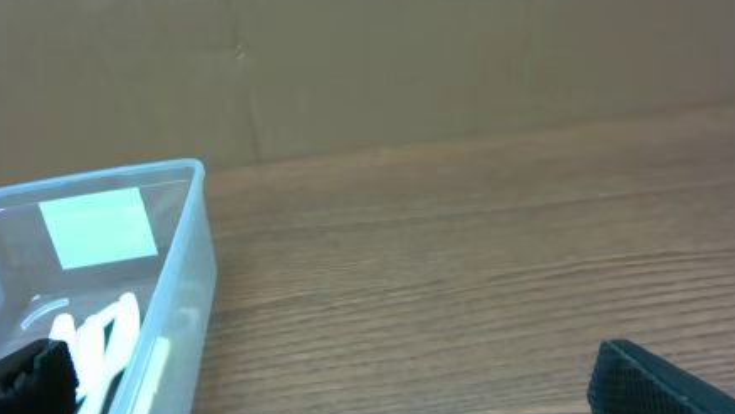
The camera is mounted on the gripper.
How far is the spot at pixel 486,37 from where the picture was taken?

About 57.6 cm from the camera.

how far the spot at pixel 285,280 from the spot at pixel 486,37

Approximately 33.6 cm.

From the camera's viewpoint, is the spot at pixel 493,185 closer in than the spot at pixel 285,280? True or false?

false

